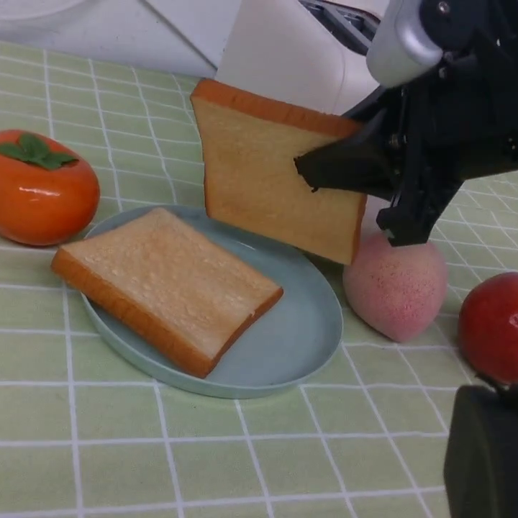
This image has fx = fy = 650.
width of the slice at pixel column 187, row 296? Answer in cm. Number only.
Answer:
10.9
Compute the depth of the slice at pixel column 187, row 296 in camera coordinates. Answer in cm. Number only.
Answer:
40.1
